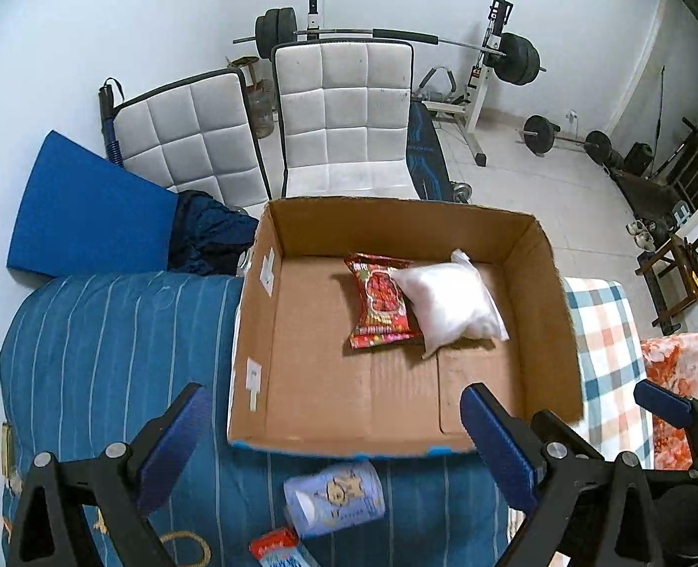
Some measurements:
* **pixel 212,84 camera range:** 55.3 centimetres
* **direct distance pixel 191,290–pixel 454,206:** 35.1 centimetres
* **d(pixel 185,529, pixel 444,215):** 48.7 centimetres
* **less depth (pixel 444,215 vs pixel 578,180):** pixel 444,215
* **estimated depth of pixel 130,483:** 5.1 centimetres
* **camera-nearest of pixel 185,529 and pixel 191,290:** pixel 185,529
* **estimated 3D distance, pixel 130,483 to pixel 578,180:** 251.9 centimetres
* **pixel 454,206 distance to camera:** 32.6 centimetres
